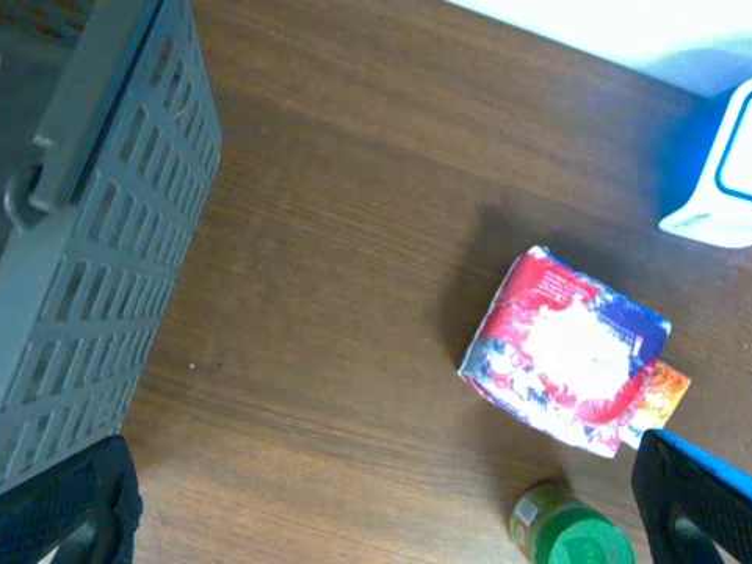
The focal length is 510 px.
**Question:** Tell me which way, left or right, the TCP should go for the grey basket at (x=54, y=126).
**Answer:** left

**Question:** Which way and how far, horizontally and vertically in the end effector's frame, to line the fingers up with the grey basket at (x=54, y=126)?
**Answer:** left 111 mm and up 46 mm

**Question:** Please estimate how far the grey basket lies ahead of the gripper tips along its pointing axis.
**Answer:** around 102 mm

